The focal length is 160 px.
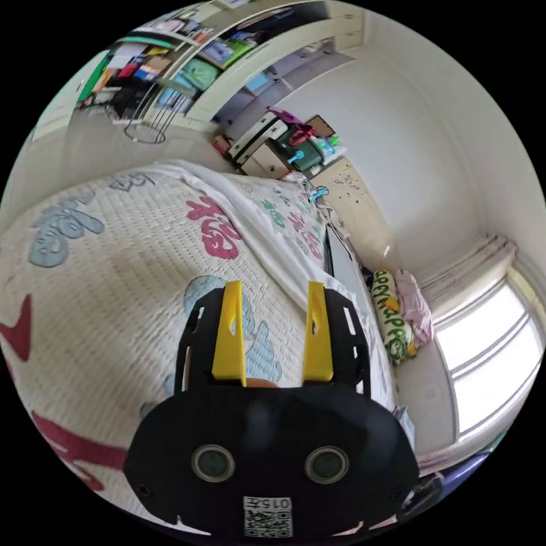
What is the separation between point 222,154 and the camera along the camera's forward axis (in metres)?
1.405

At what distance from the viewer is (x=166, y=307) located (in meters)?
0.116

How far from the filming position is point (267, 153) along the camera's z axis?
1287 millimetres

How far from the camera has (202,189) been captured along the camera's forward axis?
22.8 cm

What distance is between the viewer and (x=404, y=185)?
58.27 inches

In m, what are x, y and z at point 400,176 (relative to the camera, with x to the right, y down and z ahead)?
(1.656, -1.346, 1.442)

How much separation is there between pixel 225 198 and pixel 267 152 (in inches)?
58.91

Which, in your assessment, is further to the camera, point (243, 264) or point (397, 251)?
point (397, 251)

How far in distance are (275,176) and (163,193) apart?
4.956 feet

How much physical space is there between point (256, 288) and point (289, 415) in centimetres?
19.8

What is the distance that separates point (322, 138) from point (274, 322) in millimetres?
2007

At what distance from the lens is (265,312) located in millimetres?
226

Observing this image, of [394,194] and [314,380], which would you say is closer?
[314,380]

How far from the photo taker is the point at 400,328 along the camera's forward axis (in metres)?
1.109

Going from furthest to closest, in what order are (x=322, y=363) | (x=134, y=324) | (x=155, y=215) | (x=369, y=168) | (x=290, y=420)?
(x=369, y=168) → (x=155, y=215) → (x=134, y=324) → (x=322, y=363) → (x=290, y=420)

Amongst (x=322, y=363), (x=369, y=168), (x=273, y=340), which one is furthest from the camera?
(x=369, y=168)

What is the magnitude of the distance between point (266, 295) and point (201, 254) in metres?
0.114

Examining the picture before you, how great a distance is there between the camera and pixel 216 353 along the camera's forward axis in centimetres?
6.8

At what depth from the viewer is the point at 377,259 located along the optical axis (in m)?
1.967

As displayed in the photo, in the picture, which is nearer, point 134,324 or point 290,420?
point 290,420

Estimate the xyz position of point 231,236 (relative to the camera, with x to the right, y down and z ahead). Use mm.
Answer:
(-67, -66, 240)

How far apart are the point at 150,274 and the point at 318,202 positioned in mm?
1658

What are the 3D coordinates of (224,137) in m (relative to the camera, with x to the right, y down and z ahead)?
(-0.588, -1.672, 1.408)
